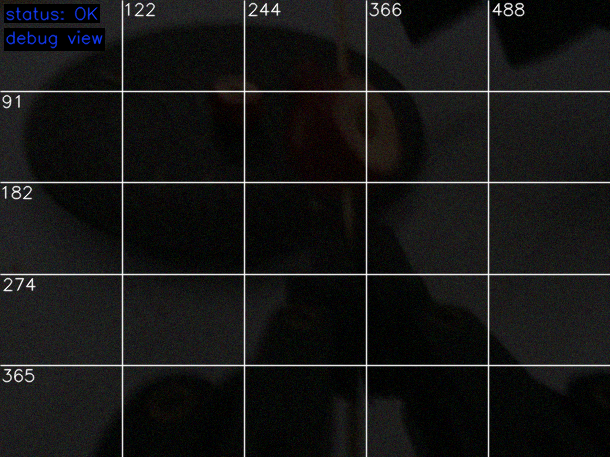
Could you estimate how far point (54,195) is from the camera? 0.172 m
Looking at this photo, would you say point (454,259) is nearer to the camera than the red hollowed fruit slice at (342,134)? no
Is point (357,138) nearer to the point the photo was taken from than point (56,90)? yes
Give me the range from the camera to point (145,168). 0.203 m
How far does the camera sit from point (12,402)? 0.139 m
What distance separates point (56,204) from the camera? 0.199 m
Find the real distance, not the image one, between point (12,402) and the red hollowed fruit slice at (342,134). 0.143 m
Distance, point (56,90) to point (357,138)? 0.209 m
